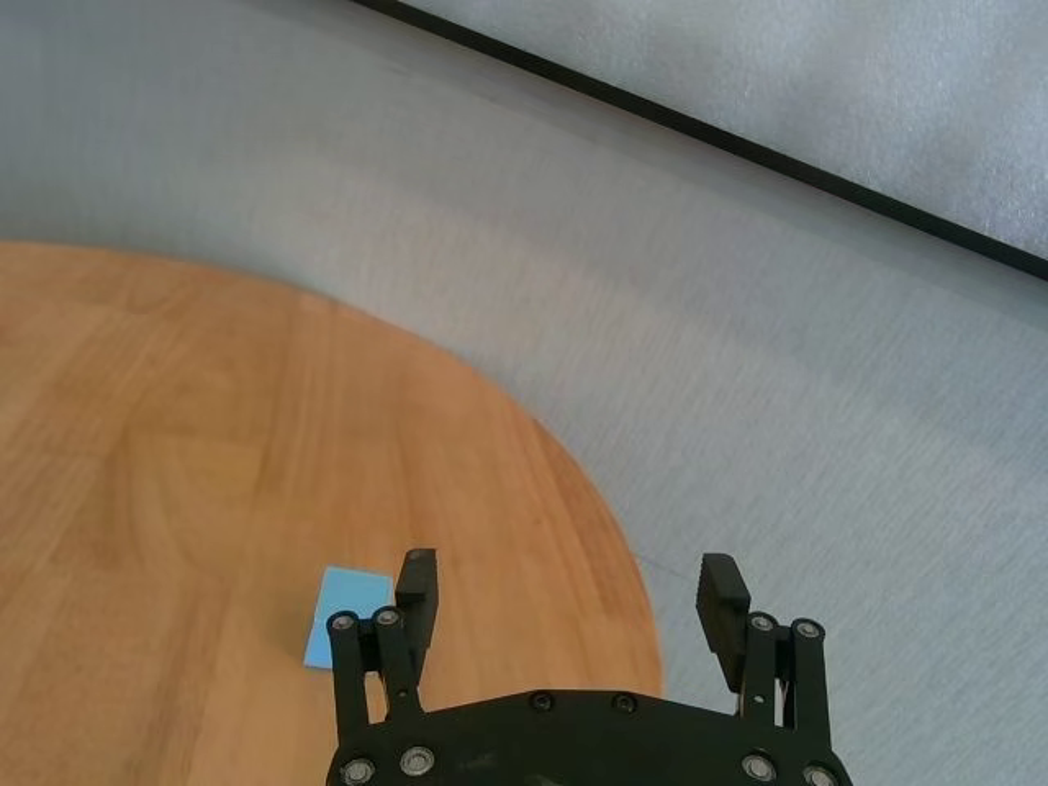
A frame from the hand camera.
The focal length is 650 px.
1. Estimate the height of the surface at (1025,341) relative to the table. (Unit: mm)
192 millimetres.
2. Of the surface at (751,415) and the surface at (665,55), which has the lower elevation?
The surface at (751,415).
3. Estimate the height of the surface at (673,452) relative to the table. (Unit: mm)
0 millimetres.
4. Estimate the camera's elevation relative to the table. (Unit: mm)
253 millimetres.
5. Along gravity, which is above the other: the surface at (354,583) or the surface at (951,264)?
The surface at (951,264).
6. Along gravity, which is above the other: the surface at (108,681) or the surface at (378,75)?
The surface at (378,75).
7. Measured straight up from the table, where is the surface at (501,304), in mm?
58 millimetres.
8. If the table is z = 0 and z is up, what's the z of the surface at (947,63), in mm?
326 millimetres.
